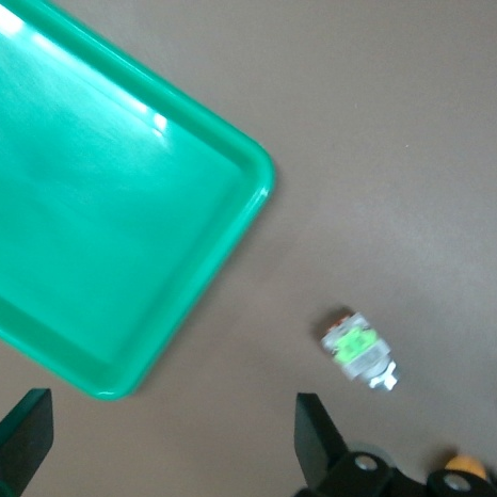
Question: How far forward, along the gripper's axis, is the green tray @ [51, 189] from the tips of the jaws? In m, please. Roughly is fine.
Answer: 0.19 meters

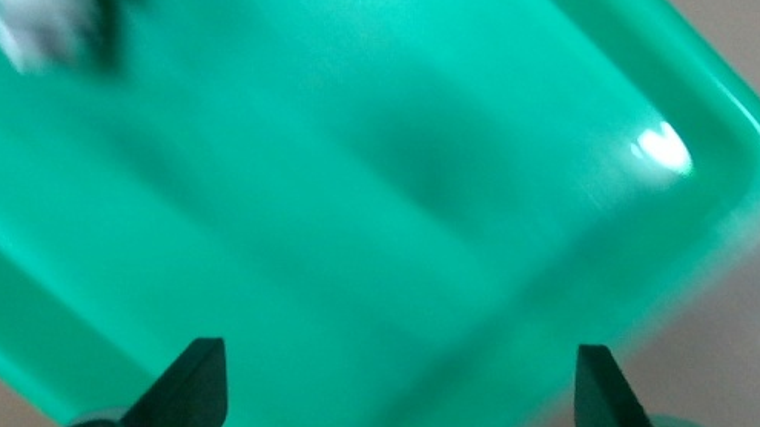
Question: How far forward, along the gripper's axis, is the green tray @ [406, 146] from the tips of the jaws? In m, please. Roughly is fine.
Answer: 0.05 meters

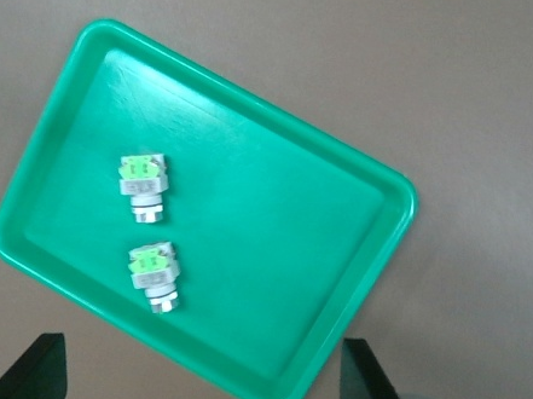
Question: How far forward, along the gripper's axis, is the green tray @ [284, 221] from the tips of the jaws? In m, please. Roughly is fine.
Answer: 0.28 meters

